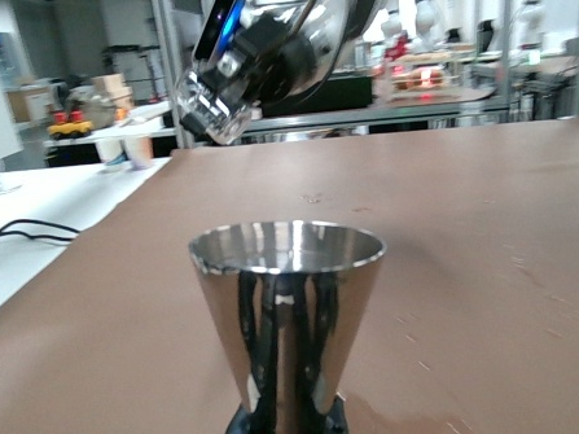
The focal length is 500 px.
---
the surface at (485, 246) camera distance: 63.9 cm
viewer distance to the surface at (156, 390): 42.6 cm
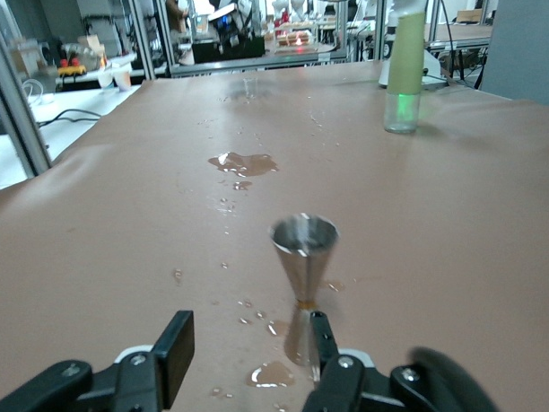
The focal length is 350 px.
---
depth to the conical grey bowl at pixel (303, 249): 31.0 cm
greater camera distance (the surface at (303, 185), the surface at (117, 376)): the surface at (303, 185)
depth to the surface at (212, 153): 74.4 cm
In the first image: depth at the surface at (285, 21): 48.4 cm
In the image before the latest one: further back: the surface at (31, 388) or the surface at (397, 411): the surface at (31, 388)
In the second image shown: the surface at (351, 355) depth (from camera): 11.6 cm
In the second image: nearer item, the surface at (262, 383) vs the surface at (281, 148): the surface at (262, 383)
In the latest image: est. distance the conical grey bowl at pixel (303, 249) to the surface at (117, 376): 21.7 cm
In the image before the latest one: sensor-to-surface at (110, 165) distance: 139.6 cm
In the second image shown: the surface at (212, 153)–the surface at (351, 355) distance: 66.8 cm
